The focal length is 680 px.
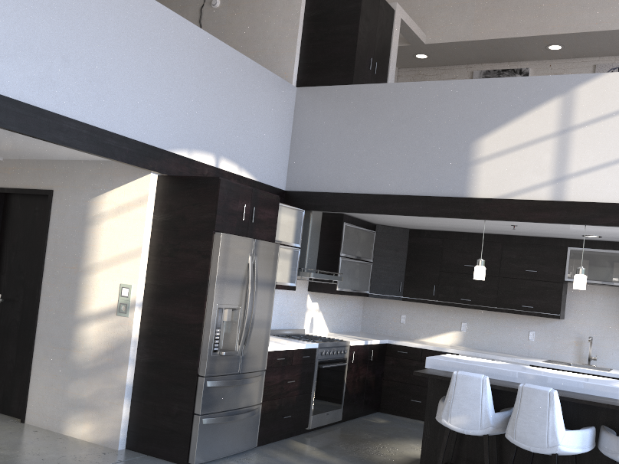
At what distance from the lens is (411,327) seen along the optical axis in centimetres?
873

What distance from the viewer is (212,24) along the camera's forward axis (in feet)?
25.7

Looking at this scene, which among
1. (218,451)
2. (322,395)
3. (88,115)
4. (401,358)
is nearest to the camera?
(88,115)

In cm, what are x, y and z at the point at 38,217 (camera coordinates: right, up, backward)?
(-240, 13, -606)

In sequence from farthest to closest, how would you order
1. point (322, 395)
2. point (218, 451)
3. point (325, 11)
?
point (325, 11) → point (322, 395) → point (218, 451)

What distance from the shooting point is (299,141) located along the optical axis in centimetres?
713

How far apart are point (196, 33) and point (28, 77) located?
5.81 ft

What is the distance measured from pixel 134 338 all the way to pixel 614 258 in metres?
5.15

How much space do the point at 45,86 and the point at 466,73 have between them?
20.3 ft

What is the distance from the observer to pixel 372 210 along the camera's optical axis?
6.61m

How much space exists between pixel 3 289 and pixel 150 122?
7.30 feet

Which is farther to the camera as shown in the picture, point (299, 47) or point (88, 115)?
point (299, 47)

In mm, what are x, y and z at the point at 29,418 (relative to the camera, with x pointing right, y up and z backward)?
(-2390, -1593, -5749)

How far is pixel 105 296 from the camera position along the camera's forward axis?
18.0 ft

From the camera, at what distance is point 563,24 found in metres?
7.85

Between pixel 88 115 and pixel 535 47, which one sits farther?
pixel 535 47

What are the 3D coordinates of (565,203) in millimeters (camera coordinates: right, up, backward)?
(2171, 242, -5756)

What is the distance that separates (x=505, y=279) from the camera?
7.91 meters

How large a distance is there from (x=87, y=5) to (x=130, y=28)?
1.36ft

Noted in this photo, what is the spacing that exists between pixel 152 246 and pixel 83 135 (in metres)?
1.07

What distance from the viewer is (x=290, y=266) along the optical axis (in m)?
6.67

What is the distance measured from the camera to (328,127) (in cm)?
699
